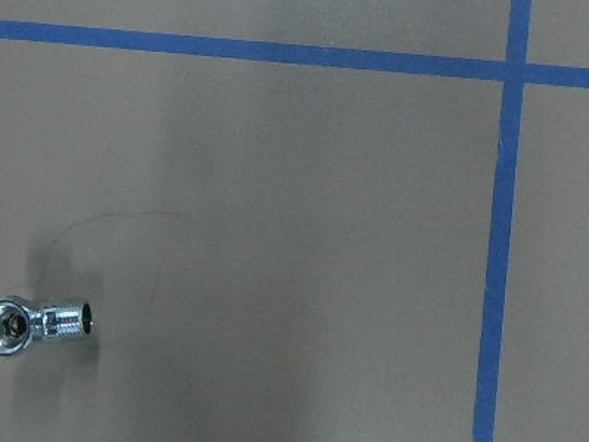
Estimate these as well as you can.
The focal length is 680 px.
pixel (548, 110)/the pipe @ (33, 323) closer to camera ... the pipe @ (33, 323)
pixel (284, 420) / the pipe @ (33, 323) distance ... 133 mm
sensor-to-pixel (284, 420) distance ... 349 mm
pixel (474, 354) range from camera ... 350 mm
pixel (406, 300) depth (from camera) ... 352 mm
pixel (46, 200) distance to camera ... 357 mm
